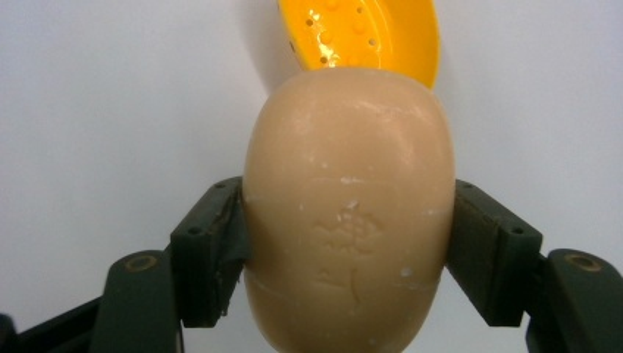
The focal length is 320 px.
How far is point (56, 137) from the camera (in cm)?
18.5
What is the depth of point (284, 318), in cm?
8.5
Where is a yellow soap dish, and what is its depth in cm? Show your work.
Position in the image: (368, 34)
Endpoints: (291, 44), (440, 44)
Span in the image = 440 - 291 = 149 px
True span ≈ 7.8 cm
Depth = focal length · true span / span in the image = 320 · 7.8 / 149 = 16.8 cm
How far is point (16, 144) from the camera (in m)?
0.182
